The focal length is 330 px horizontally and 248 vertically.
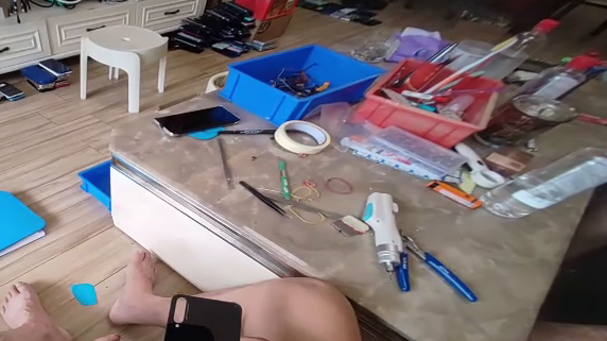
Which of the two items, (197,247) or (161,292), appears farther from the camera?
(161,292)

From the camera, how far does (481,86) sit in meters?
0.979

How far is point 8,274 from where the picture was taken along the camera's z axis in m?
0.571

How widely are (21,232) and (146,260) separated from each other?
365 mm

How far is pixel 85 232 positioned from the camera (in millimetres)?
752

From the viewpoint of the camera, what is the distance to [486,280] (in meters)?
0.603

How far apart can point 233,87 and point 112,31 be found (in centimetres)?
79.1

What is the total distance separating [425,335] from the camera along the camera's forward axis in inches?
18.93

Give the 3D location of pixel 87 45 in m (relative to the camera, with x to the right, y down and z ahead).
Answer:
(-0.710, -0.609, 1.080)

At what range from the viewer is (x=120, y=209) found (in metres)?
0.687

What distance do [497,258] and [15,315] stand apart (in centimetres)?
86.6

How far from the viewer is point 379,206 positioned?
61.8 cm

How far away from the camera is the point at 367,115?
0.825 metres

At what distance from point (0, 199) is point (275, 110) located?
802mm

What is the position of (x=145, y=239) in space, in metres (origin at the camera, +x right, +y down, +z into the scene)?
(-0.345, 0.211, 0.725)

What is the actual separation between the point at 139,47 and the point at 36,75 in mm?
497

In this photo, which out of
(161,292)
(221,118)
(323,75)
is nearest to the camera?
(161,292)

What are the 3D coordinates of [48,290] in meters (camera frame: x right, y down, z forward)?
(-0.552, 0.368, 0.587)

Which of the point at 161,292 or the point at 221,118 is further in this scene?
the point at 221,118

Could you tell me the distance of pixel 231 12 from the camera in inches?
76.76

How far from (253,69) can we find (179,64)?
112.7cm

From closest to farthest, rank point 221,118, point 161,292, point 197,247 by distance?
point 197,247 < point 161,292 < point 221,118
